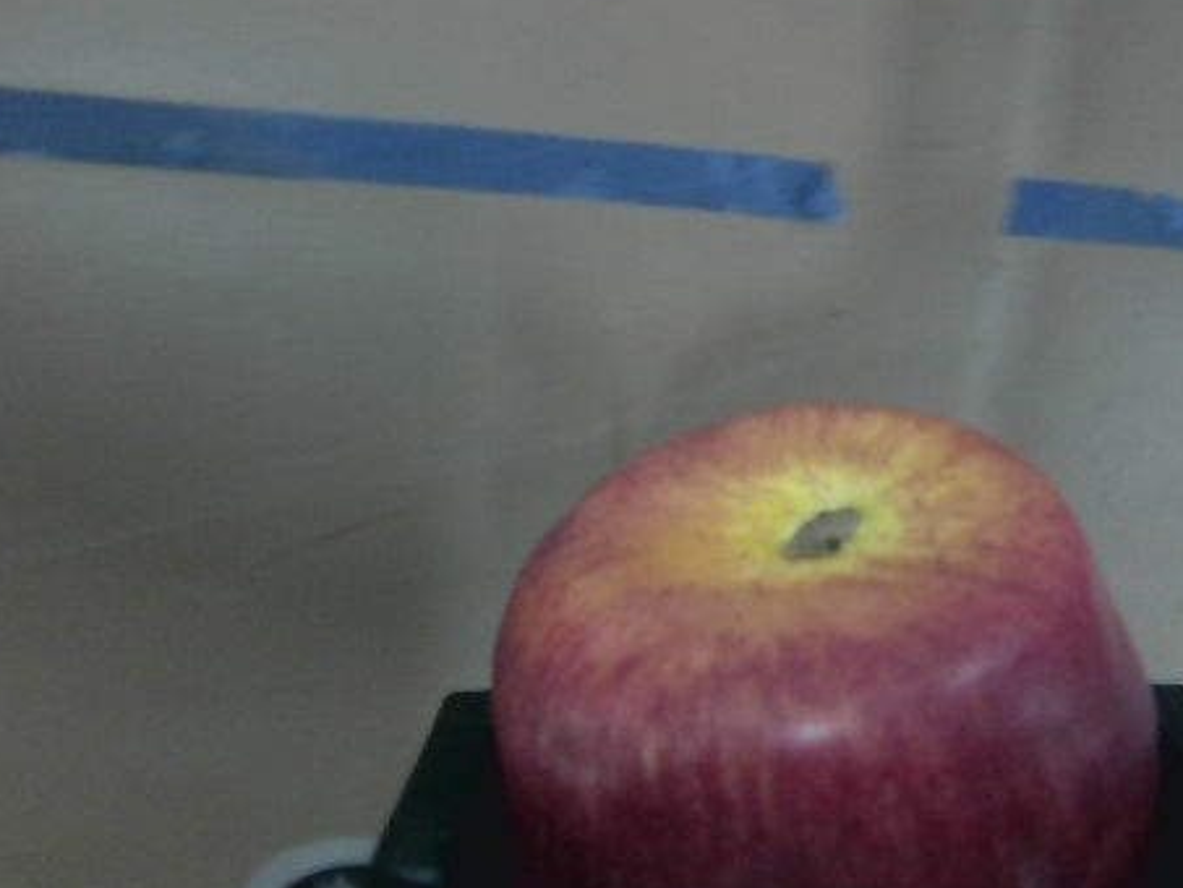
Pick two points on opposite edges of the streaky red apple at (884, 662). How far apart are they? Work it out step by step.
Real span ≈ 8.2 cm
Edges: (494, 662), (1139, 662)
Apparent span = 1139 − 494 = 645 px
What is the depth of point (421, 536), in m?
0.199
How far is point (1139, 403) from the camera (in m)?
0.216
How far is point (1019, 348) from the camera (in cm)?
21.0
